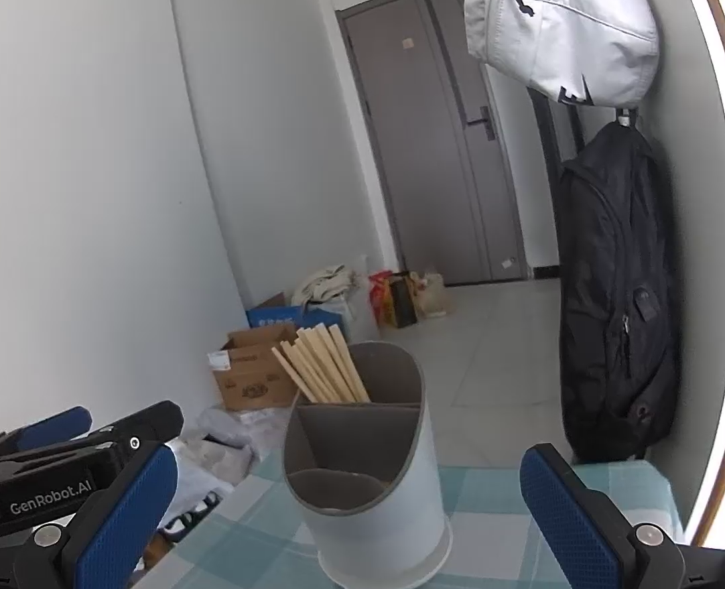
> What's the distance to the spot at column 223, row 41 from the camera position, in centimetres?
The depth is 153.4 centimetres.
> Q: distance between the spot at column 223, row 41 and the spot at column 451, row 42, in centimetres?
Around 139.2 centimetres, point to point.
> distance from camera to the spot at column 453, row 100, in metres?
Maybe 2.314 metres.
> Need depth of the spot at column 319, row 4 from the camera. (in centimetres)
Around 233.5 centimetres.
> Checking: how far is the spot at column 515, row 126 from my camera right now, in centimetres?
221.2 centimetres, roughly.
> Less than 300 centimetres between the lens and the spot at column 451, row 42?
yes
